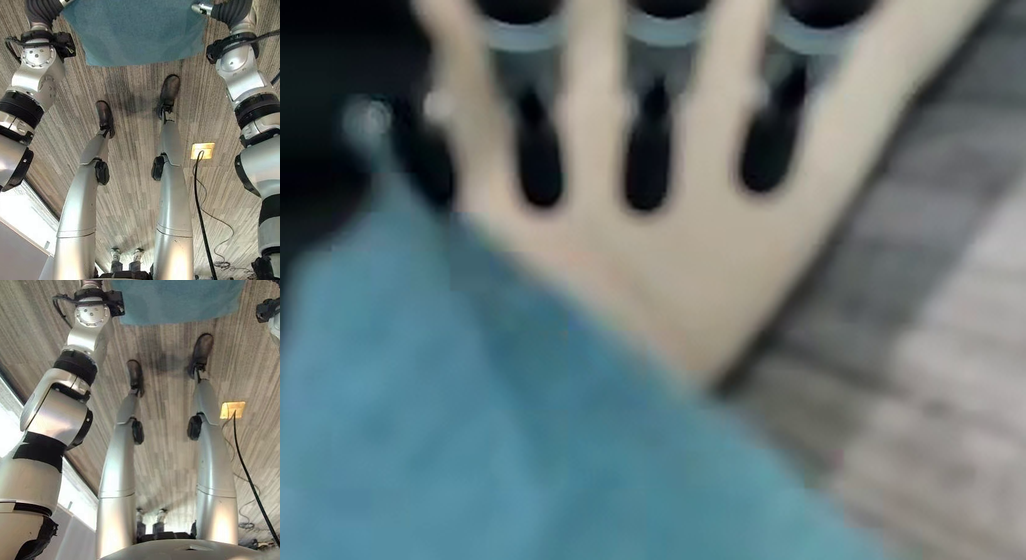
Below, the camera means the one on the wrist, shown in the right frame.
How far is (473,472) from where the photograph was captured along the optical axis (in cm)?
10.0

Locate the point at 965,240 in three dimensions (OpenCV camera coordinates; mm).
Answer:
(141, -17, 362)

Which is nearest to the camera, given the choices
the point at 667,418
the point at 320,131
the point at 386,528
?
the point at 320,131

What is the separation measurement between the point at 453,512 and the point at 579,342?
0.034m

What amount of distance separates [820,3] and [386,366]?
0.074m

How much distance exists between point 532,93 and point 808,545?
3.21 inches

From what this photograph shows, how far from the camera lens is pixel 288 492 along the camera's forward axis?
0.304 feet

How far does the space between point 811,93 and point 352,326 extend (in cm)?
7.6

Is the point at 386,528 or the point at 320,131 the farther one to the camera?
the point at 386,528

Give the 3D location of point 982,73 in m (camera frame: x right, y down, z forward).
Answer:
(0.167, -0.105, 0.415)

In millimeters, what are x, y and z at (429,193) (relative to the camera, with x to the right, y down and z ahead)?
(-37, -14, 126)

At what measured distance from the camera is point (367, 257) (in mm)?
116

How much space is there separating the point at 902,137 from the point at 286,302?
0.398 metres

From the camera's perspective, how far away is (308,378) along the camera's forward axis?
10.2 centimetres

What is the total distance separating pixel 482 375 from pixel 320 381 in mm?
22

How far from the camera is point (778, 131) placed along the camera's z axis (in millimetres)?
124

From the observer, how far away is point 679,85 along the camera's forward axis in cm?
12.7

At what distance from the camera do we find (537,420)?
0.108 metres

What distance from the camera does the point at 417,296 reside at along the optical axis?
0.375 feet

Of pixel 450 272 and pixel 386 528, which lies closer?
pixel 386 528

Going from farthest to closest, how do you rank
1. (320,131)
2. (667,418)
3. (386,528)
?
(667,418) > (386,528) > (320,131)

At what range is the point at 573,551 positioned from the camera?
9.6cm
